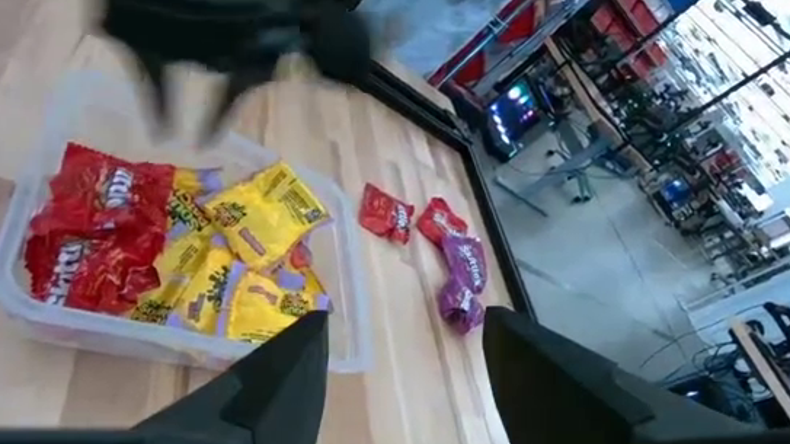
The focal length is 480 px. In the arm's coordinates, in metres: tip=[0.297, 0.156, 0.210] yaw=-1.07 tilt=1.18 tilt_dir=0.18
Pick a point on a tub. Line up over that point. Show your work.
Tub: at (22, 303)
Going straight down, the gripper lands: below the image
Offset right in the image ≈ -0.083 m
Offset up in the image ≈ 0.063 m
Image right, in the arm's axes = (cos(yaw), sin(yaw)) = (cos(-1.07), sin(-1.07)) = (0.480, -0.877)
Image up, in the arm's axes = (-sin(yaw), cos(yaw)) = (0.877, 0.480)
Move = offset right · image right + offset up · image up = -0.083 · (0.480, -0.877) + 0.063 · (0.877, 0.480) = (0.015, 0.103) m
Goal = tip + move = (0.297, 0.156) + (0.015, 0.103) = (0.312, 0.259) m
Distance to move = √(0.015² + 0.103²) = 0.104 m
Lined up before the move (within 0.02 m)? 0.104 ≥ 0.02, so no
